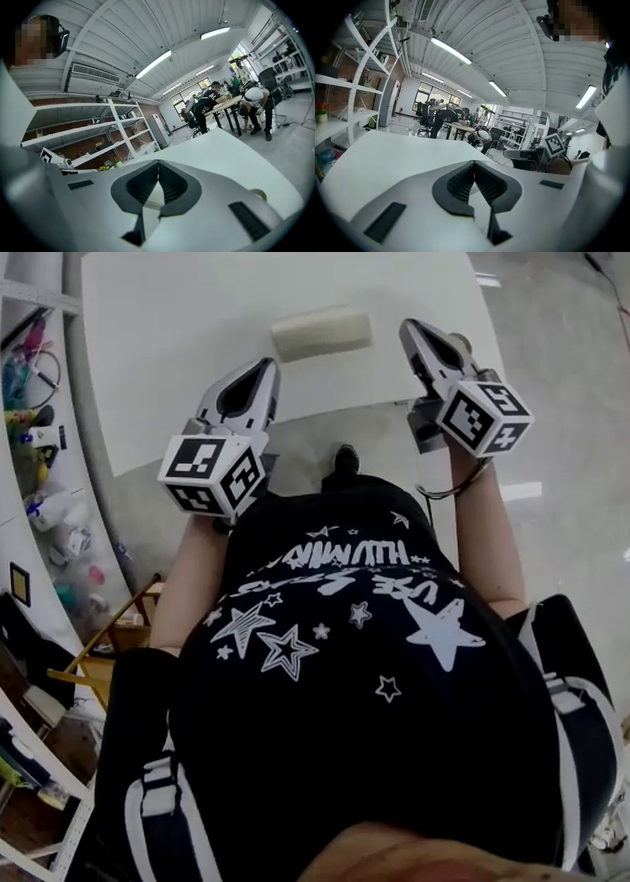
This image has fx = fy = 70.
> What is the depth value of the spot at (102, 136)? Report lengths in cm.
~161 centimetres
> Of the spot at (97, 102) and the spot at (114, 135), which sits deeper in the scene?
the spot at (114, 135)
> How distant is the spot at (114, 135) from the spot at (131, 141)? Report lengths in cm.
~63 centimetres
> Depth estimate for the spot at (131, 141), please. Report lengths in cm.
~239 centimetres
